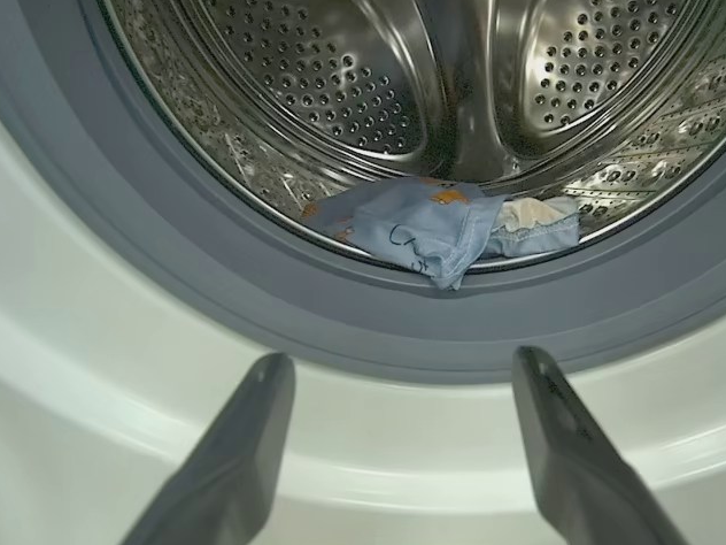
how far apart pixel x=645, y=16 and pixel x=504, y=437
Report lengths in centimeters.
39 centimeters
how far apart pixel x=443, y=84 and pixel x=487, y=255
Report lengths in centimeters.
25 centimeters
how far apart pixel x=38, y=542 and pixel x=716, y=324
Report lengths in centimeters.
38 centimeters
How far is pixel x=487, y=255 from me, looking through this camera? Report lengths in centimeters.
31 centimeters
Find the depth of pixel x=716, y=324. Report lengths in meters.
0.23 meters
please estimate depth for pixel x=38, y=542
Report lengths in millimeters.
338 millimeters
